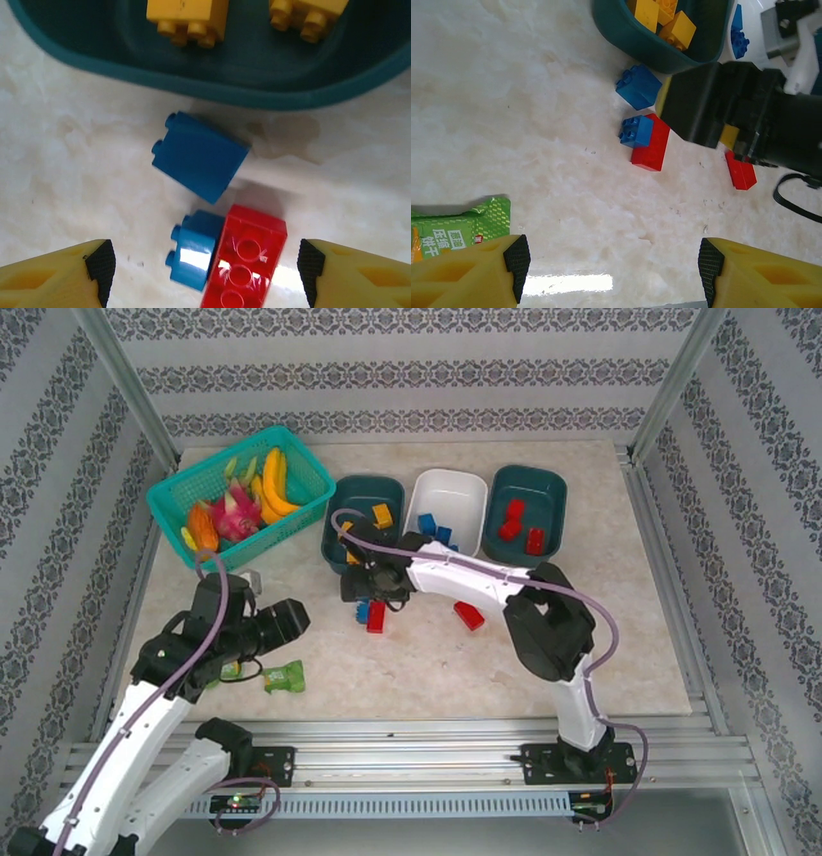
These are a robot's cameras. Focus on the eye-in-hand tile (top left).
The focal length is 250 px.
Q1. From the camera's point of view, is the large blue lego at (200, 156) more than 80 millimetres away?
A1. Yes

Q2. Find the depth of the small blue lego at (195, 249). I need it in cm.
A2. About 12.9 centimetres

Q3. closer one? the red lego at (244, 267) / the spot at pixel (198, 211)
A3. The red lego at (244, 267)

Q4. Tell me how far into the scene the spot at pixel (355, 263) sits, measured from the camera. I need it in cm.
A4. About 7.1 centimetres

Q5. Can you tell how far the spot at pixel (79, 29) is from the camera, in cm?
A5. About 12.0 centimetres

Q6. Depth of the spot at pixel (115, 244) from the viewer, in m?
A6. About 0.179 metres

